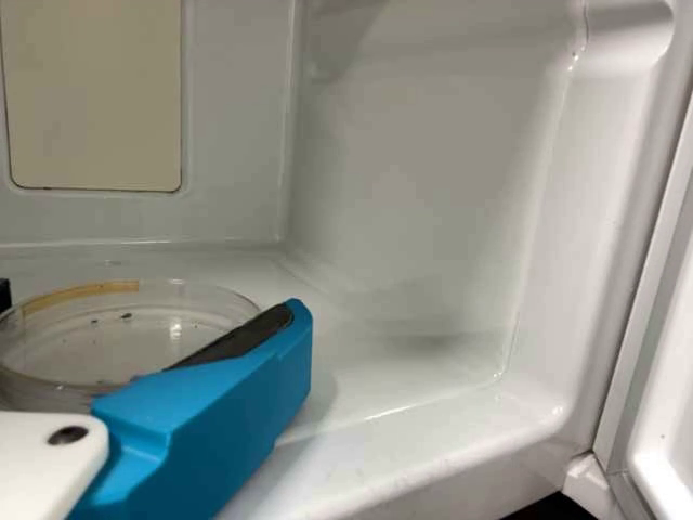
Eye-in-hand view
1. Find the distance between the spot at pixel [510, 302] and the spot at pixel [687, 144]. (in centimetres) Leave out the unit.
8.3
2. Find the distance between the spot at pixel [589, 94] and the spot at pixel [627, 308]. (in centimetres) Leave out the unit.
7.4
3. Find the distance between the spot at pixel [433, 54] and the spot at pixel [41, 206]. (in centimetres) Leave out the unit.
24.4
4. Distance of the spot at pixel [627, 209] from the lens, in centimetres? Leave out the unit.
16.1
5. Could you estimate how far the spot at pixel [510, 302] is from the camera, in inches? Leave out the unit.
7.9
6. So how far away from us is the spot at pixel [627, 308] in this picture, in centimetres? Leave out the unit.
16.6
